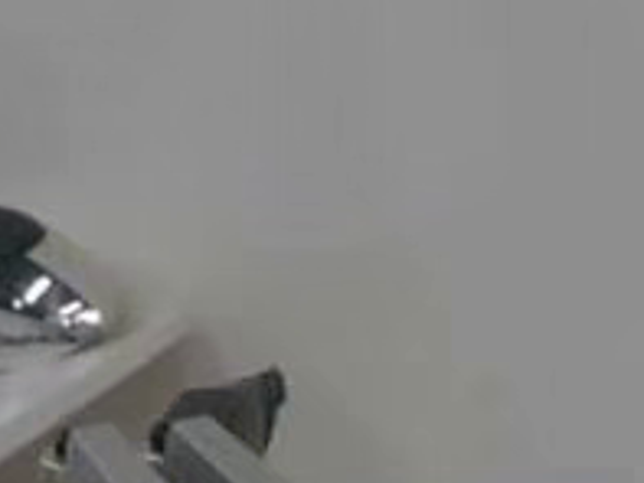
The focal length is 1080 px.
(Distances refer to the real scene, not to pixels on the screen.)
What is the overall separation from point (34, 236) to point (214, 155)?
0.421ft

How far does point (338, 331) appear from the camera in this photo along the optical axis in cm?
75.5

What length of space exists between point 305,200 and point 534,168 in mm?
159

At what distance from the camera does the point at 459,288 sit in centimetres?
72.3

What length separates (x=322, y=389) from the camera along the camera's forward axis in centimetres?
76.6

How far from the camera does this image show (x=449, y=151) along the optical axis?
709 millimetres

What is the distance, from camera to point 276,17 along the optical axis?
729 millimetres

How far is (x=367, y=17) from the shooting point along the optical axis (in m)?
0.71

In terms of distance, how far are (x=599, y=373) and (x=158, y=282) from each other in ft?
1.03

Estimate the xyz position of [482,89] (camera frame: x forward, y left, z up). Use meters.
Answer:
(0.695, -0.106, 0.100)

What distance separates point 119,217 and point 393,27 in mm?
241

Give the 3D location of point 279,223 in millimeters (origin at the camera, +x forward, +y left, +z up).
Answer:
(753, 27, 14)

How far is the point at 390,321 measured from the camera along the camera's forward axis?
0.74 meters

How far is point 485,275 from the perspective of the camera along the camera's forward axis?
2.350ft

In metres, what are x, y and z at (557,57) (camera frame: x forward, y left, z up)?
(0.676, -0.152, 0.119)

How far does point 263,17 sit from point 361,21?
6.9 cm

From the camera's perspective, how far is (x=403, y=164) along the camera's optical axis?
72.0 cm

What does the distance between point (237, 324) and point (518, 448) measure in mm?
212
